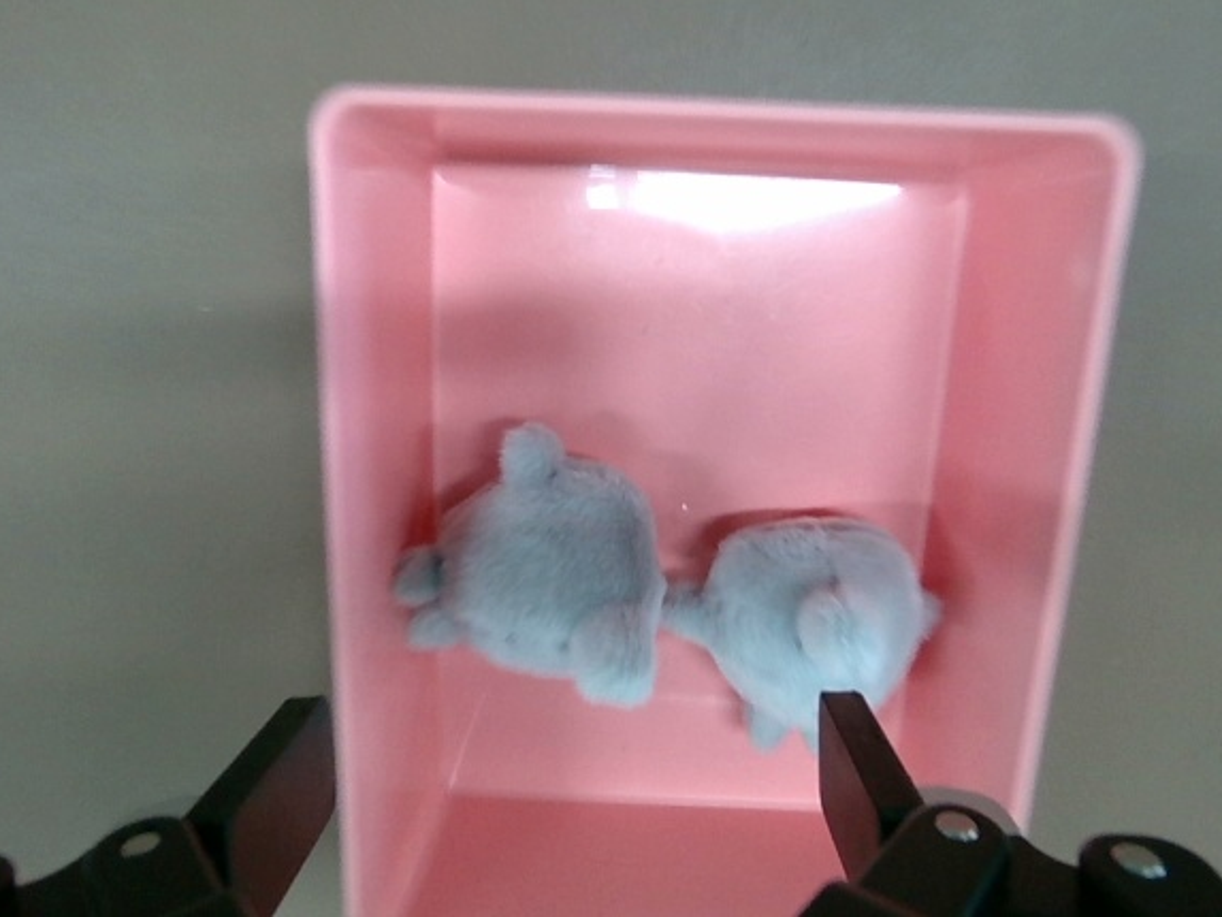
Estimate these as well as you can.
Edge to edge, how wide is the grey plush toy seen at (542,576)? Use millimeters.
Close to 89 millimeters.

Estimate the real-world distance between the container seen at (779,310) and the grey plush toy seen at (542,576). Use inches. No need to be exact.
That's roughly 6 inches.

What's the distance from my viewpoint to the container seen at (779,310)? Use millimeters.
Looks like 342 millimeters.

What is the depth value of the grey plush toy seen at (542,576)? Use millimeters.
About 303 millimeters.

